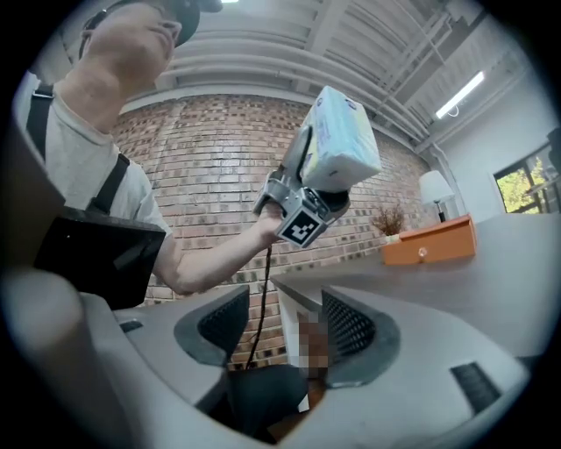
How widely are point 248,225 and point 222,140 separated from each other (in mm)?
579

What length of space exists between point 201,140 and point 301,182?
853mm

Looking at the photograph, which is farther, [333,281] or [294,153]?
[333,281]

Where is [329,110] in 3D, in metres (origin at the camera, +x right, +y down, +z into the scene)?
(0.055, -0.129, 0.119)

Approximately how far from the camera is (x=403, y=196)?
3.479 feet

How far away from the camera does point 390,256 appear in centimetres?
25.4

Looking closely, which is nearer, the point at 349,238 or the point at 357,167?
the point at 357,167

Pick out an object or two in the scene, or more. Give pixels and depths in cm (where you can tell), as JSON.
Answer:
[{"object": "raised tissue pack", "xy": [344, 140], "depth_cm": 10.4}, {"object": "orange box", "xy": [429, 244]}]

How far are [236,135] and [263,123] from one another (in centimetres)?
24.6

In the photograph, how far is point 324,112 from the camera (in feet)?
0.421

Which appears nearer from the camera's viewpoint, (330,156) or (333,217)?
(330,156)

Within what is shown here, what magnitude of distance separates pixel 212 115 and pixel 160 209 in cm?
77.1

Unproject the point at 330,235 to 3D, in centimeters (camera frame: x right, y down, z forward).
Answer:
(27.9, 6.8, 71.7)

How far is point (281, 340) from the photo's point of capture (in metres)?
0.499

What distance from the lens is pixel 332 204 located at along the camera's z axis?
0.185 m

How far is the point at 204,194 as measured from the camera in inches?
23.87

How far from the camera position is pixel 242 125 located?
0.783 meters

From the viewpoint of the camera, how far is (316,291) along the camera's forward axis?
0.186m
